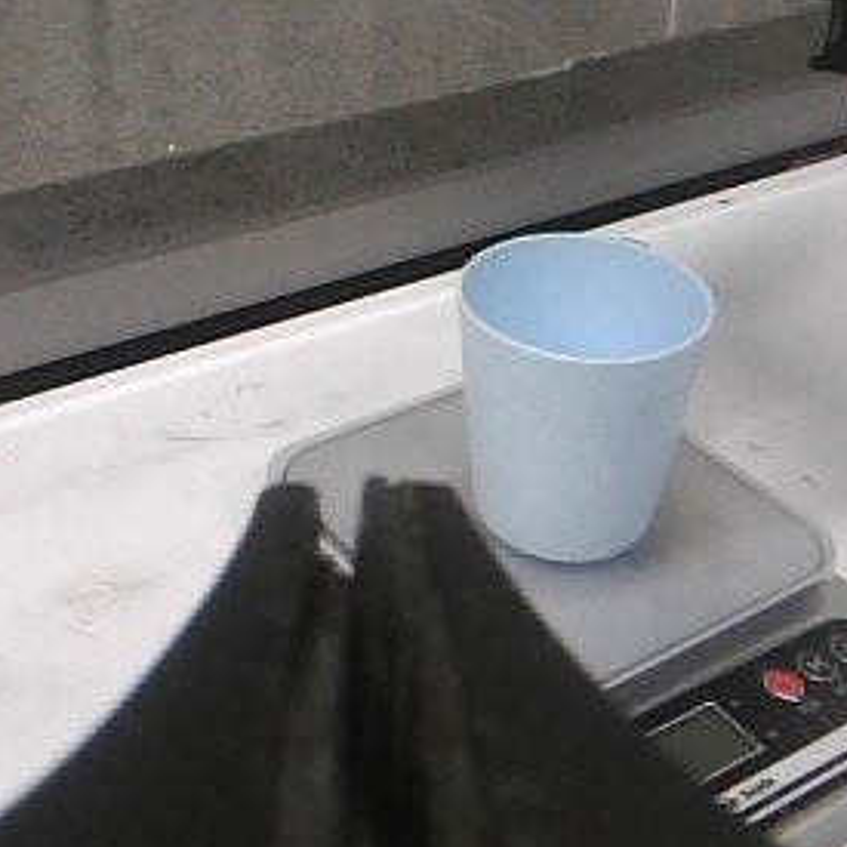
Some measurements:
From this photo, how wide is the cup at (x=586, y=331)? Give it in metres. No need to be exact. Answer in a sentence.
The estimated width of the cup at (x=586, y=331) is 0.06 metres.
